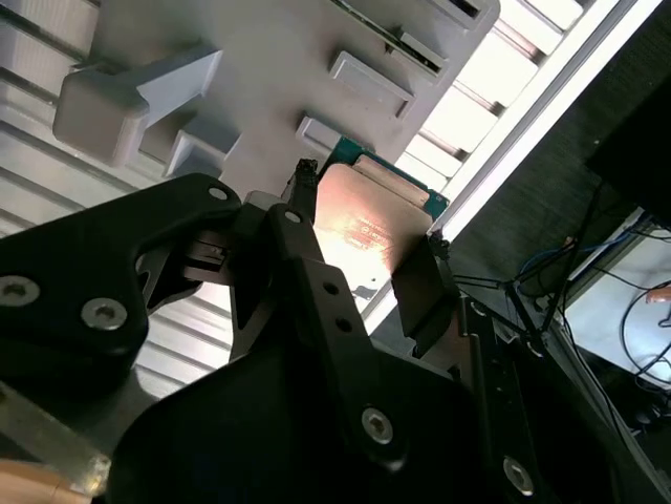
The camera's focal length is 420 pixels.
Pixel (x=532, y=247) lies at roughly 135.6cm from the camera.
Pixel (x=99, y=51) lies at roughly 27.5cm from the camera.
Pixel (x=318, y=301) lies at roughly 7.9cm from the camera.
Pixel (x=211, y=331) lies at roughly 41.5cm from the camera.
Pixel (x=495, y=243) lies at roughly 135.6cm from the camera.
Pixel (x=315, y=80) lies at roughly 28.0cm from the camera.
